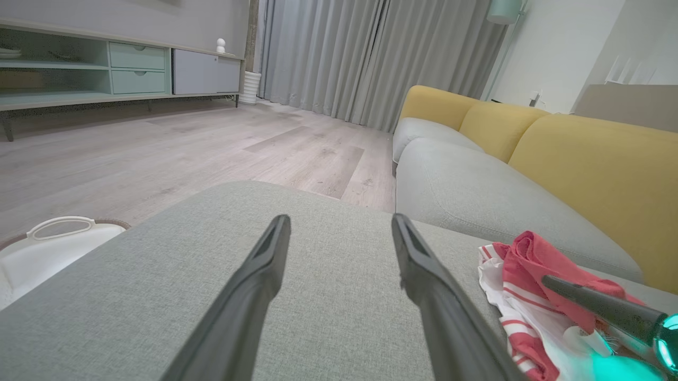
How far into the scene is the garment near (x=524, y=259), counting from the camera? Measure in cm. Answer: 25.5 cm.
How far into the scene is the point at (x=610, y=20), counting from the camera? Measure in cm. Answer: 134.6 cm.
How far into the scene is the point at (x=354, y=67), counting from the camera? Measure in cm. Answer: 335.5 cm.
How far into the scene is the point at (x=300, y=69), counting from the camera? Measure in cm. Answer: 348.2 cm.
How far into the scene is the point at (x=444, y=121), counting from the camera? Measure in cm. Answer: 259.2 cm.
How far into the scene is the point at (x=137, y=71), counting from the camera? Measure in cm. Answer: 155.3 cm.
